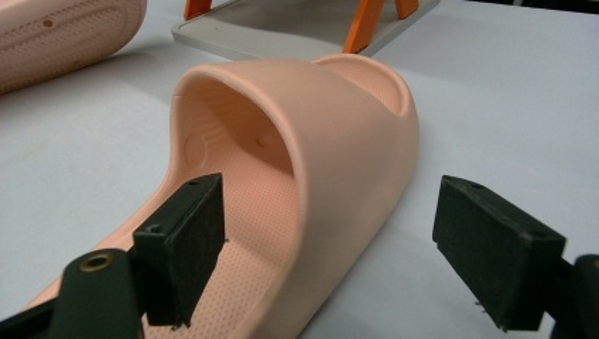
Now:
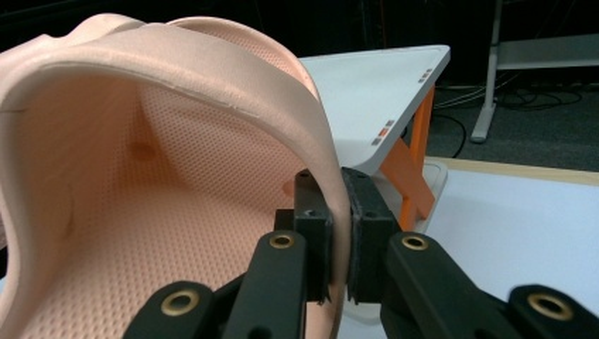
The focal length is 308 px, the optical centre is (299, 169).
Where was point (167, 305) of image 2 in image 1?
on the gripper
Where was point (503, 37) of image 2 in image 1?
out of view
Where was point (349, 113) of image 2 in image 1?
out of view
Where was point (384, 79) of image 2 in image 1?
out of view
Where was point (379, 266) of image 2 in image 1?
on the gripper
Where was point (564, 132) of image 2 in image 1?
hidden
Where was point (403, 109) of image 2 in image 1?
out of view
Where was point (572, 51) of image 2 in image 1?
out of view
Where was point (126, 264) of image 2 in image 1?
out of view
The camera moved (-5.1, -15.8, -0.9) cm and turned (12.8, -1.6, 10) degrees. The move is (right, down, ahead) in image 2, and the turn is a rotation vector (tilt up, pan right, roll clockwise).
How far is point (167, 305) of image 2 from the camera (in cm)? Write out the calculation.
Match in image 1: it moves with the camera, so can't triangulate
Depth ≈ 5.5 cm
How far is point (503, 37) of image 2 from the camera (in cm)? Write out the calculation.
Match in image 1: out of view, so can't triangulate
Depth ≈ 167.0 cm
